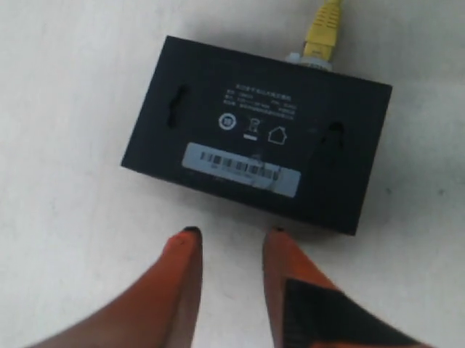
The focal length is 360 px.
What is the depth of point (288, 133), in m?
0.119
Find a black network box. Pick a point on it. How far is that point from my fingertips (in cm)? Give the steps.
Where the fingertips would meet: at (236, 253), depth ≈ 12.0 cm
Black network box: at (277, 137), depth ≈ 11.9 cm
Forward = object depth − fingertip depth = 11.9 − 12.0 = -0.1 cm
Right of the fingertips ≈ 1.4 cm
Down from the fingertips ≈ -3.9 cm
Straight-line distance = √(forward² + right² + down²) = √((-0.1)² + 1.4² + (-3.9)²) = 4.1 cm
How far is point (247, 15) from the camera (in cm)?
15.5
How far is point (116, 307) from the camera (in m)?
0.071
